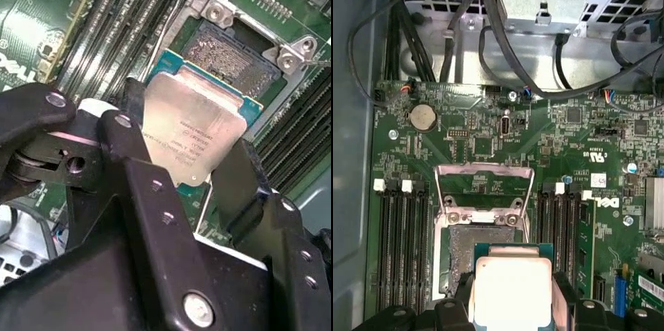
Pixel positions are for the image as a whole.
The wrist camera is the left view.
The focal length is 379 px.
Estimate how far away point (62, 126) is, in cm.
10.2
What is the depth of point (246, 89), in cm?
20.9
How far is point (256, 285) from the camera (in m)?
0.084
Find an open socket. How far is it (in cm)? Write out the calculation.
Location: (234, 57)
Edges: (190, 36), (269, 86)
Size in the image = √((269 − 190)² + (86 − 36)²) = 93 px
Actual size ≈ 5.2 cm
Distance = focal length × actual size ÷ size in the image = 379 × 5.2 ÷ 93 = 21.2 cm
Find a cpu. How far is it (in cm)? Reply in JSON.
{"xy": [195, 124], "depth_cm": 14.6}
